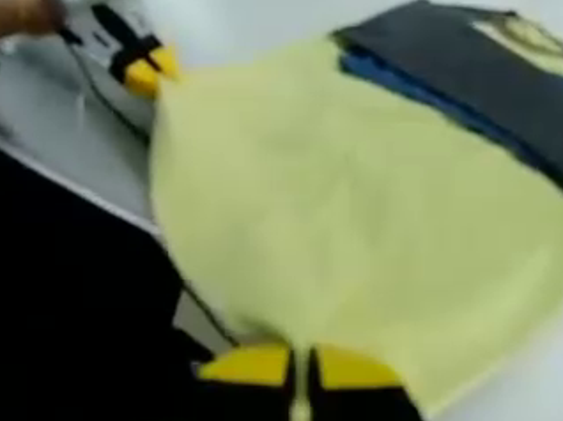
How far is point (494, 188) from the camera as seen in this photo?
0.576 feet

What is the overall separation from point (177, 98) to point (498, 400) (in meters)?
0.298

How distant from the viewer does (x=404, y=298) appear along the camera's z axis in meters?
0.139

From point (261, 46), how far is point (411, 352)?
39.7cm

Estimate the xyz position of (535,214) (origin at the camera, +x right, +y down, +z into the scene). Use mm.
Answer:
(131, 6, 161)

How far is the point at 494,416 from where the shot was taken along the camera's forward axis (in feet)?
0.439

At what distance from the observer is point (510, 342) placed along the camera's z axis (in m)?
0.126

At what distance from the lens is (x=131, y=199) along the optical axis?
249mm

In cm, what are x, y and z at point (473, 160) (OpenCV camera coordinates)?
(11.1, -2.7, 19.3)

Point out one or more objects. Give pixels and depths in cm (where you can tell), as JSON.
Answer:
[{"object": "yellow cloth", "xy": [369, 207]}, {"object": "folded garment", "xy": [512, 94], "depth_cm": 24.2}]

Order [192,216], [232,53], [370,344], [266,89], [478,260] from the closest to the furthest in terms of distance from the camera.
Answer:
[370,344], [478,260], [192,216], [266,89], [232,53]

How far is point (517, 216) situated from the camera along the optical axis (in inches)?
6.37

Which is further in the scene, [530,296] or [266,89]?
[266,89]

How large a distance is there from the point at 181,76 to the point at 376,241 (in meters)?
0.239

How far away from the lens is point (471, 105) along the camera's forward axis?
24.4cm

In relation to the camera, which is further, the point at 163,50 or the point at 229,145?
the point at 163,50

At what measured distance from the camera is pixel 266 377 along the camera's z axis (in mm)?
93

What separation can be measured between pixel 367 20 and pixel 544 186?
291 mm
